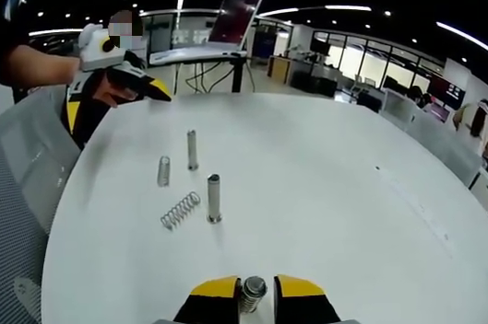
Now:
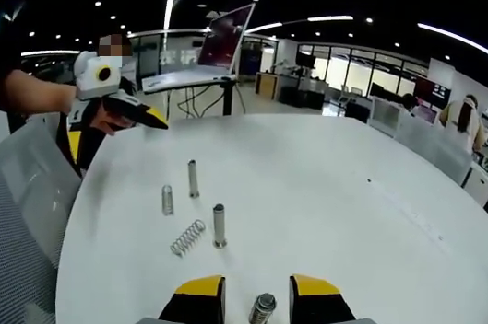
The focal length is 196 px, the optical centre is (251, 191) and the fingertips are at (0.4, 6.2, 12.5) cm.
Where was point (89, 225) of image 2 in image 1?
[84, 193]
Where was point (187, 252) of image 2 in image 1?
[178, 225]
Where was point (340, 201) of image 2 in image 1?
[347, 186]
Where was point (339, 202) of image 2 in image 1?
[345, 187]
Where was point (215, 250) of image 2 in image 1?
[208, 225]
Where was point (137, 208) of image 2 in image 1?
[133, 178]
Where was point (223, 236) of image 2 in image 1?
[218, 210]
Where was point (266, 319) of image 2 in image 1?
[255, 305]
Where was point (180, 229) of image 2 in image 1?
[173, 201]
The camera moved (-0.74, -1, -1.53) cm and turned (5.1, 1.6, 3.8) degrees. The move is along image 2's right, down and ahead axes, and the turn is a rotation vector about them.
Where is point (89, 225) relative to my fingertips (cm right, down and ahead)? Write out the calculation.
Same point in image 1: (84, 193)
Lens distortion: too large to triangulate
Depth by eye ≈ 21.1 cm
Right of the camera ≈ -23.6 cm
Down from the camera ≈ 4.9 cm
From the fingertips = (right, down, depth) - fingertips = (-23.6, 4.9, 21.1) - (0.4, 6.2, 12.5) = (-24.0, -1.3, 8.6) cm
Would closing now pinch that exact spot? no
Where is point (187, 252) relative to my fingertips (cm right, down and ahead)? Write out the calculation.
Same point in image 1: (178, 225)
Lens distortion: too large to triangulate
Depth by eye ≈ 20.9 cm
Right of the camera ≈ -7.3 cm
Down from the camera ≈ 7.0 cm
From the fingertips = (right, down, depth) - fingertips = (-7.3, 7.0, 20.9) - (0.4, 6.2, 12.5) = (-7.7, 0.8, 8.4) cm
Would closing now pinch that exact spot? no
